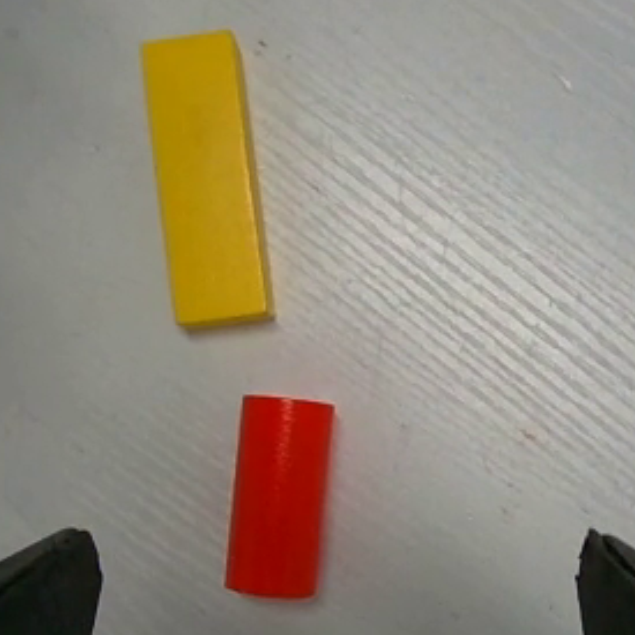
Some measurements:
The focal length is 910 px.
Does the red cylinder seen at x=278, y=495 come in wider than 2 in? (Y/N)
N
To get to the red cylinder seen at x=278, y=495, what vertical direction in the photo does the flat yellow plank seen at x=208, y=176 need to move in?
down
